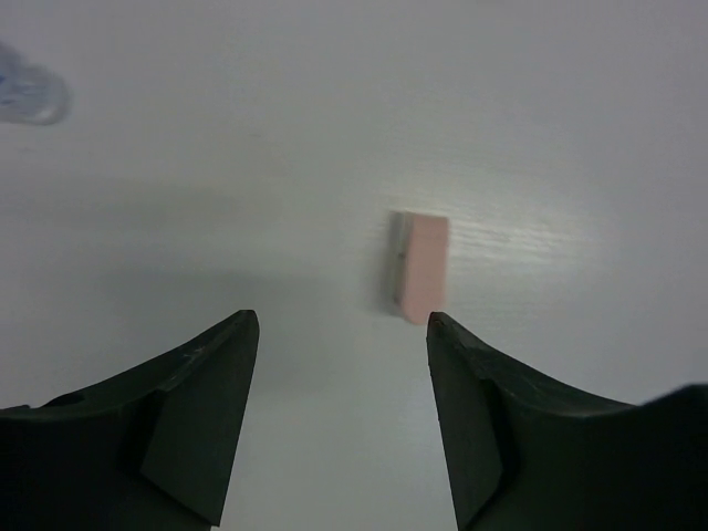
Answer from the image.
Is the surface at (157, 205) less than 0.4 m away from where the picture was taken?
yes
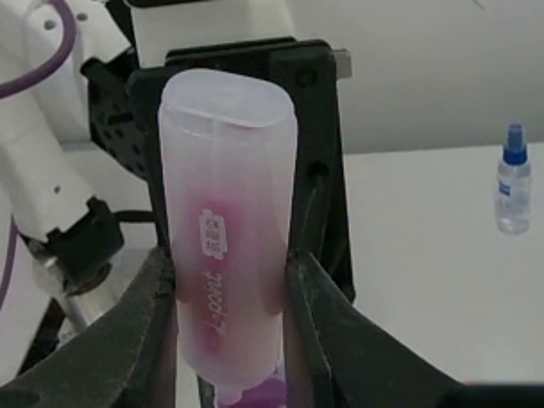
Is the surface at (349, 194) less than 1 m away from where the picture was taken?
yes
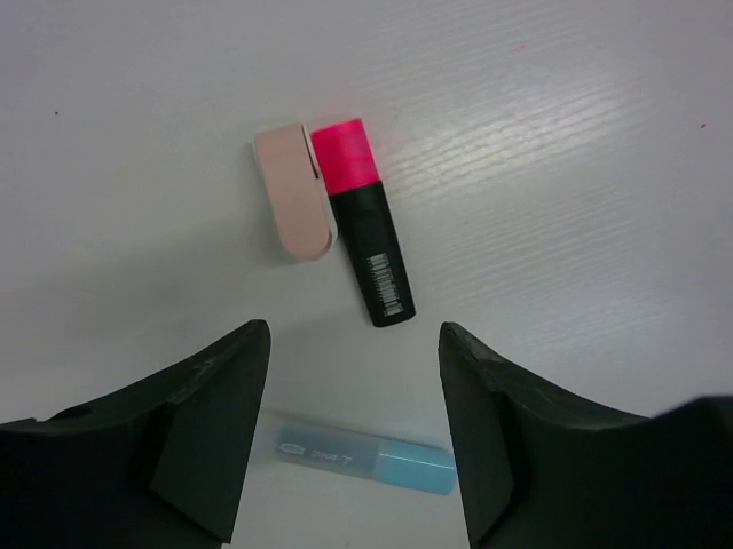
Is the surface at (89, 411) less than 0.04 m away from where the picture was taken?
no
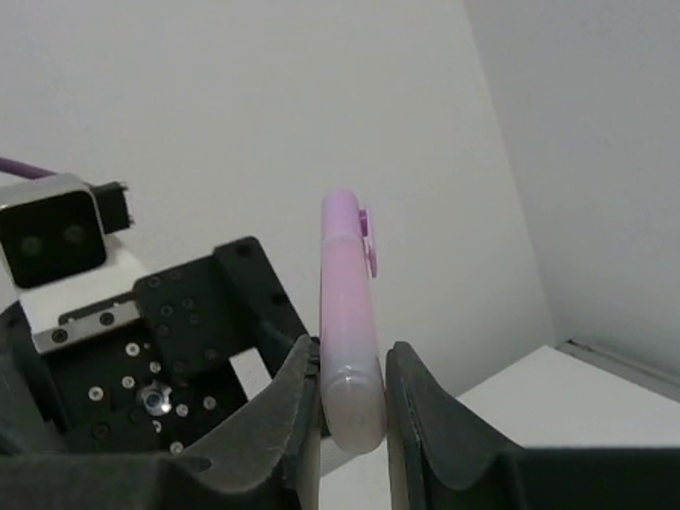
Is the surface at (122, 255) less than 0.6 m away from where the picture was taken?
yes
